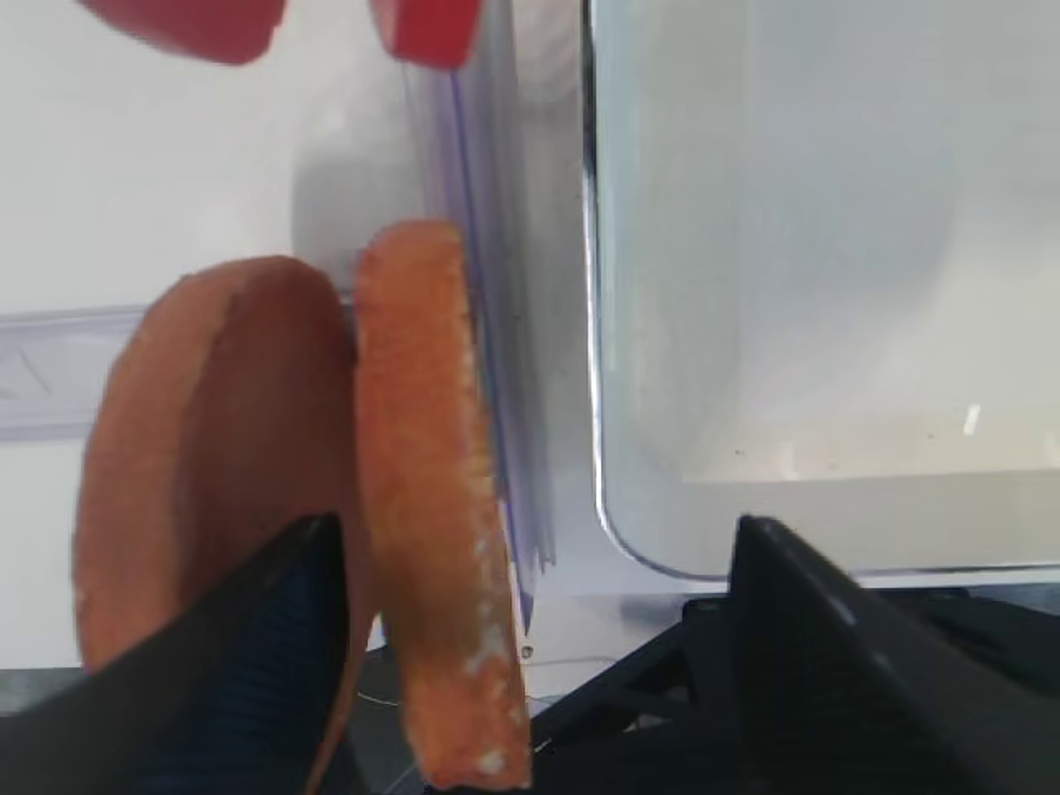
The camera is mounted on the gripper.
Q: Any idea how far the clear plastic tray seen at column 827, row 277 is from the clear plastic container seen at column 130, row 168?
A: Estimated: 151 millimetres.
